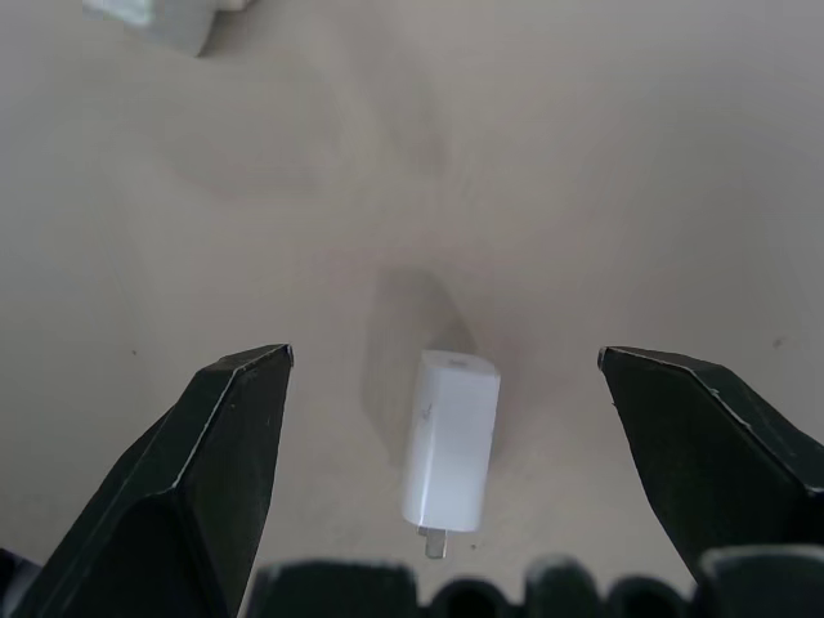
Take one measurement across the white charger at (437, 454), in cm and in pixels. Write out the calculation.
Physical size ≈ 2.3 cm
Edge pixels: (408, 450), (489, 461)
Size in the image = sqrt((489 - 408)^2 + (461 - 450)^2) = 82 px
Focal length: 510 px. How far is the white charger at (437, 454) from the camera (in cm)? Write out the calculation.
Depth = focal length * physical size / size in the image = 510 * 2.3 / 82 = 14.3 cm
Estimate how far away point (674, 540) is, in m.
0.079
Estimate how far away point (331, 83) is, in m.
0.168
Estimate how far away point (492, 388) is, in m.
0.142
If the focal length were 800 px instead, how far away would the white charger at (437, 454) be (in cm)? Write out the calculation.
Depth = focal length * physical size / size in the image = 800 * 2.3 / 82 = 22.4 cm
